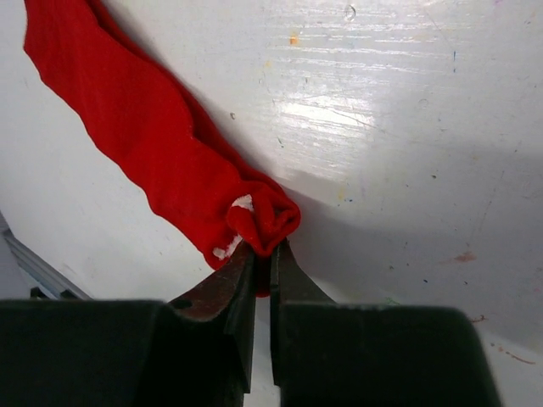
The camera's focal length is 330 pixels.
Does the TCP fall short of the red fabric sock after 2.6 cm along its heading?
yes

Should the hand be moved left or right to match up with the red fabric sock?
left

